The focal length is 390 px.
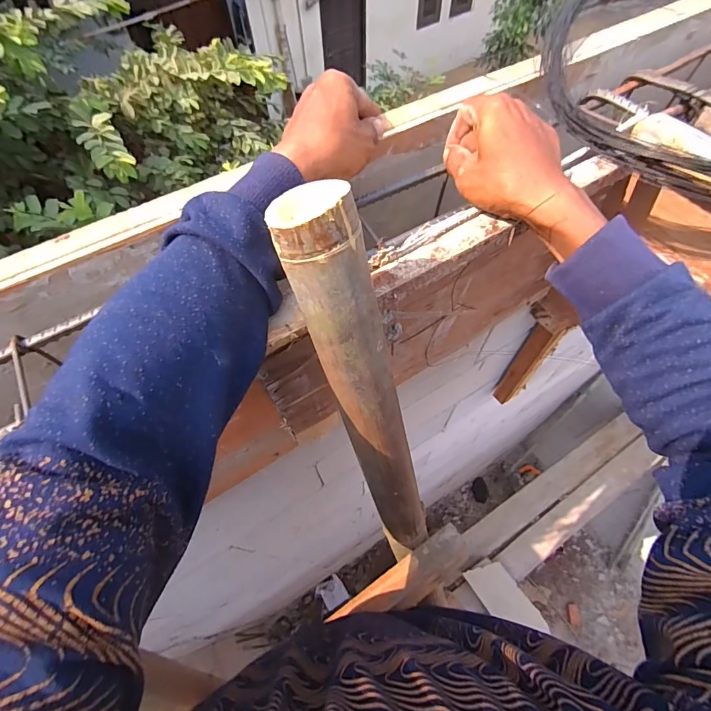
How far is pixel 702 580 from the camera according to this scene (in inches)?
8.27

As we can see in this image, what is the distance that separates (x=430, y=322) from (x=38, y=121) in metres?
2.664

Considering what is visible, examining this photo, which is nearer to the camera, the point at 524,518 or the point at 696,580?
the point at 696,580

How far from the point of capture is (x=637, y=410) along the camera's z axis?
0.298 meters

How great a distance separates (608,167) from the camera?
36.7 centimetres

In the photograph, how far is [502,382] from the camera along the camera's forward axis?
98.6cm

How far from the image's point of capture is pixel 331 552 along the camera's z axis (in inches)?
79.12

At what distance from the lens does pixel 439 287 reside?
1.370 ft

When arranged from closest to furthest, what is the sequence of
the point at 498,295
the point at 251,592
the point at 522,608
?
the point at 498,295, the point at 251,592, the point at 522,608

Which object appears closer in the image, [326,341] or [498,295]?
[326,341]

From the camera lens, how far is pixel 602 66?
463 millimetres

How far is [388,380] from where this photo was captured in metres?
0.316

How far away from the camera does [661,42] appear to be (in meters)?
0.492

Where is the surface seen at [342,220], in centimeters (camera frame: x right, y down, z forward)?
(-0.7, -7.5, 21.9)

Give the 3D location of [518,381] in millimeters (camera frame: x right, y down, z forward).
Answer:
(383, 61, 926)

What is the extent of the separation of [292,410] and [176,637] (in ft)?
4.435

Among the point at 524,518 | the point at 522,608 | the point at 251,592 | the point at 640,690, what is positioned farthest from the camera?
the point at 524,518

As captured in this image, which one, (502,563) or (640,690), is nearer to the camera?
(640,690)

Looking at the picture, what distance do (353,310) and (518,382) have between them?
78.4cm

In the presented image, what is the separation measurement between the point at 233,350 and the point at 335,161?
17.0cm

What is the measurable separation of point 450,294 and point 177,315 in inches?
12.07

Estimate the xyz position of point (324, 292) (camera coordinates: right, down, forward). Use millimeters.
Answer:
(-19, -39, 242)

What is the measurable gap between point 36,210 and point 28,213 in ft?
0.136
